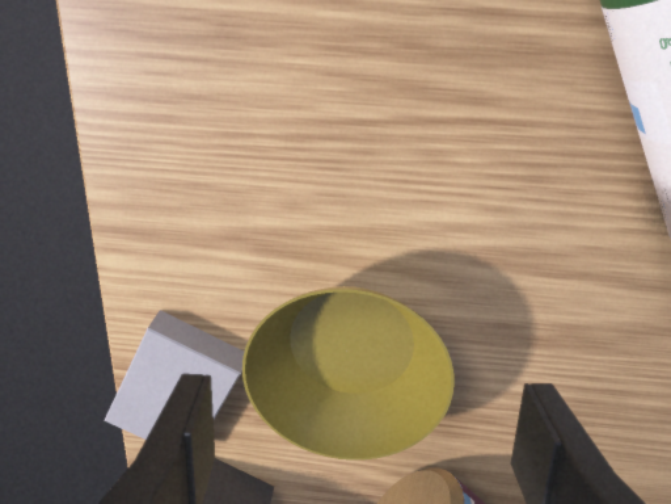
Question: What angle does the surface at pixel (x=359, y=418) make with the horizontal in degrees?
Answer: 59°

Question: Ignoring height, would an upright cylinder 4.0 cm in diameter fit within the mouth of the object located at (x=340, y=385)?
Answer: Yes

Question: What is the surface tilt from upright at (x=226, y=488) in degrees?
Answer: 0°

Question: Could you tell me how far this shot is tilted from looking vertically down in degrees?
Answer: 27°

